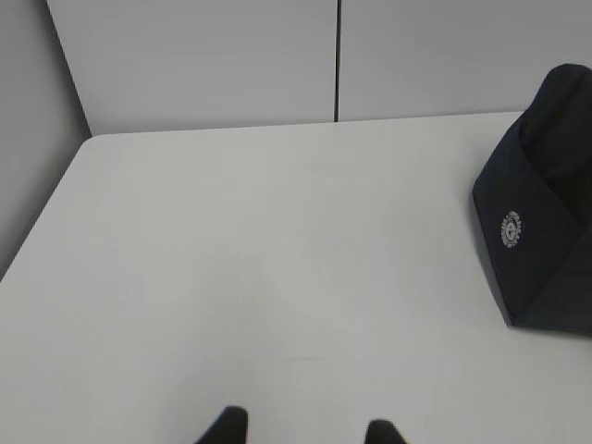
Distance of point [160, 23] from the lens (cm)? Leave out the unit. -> 60.6
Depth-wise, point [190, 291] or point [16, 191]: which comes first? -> point [190, 291]
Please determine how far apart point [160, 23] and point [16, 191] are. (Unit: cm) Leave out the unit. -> 28.0
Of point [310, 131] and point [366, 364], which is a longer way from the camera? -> point [310, 131]
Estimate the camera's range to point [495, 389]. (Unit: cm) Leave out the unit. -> 36.7
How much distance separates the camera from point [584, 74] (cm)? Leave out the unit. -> 36.9
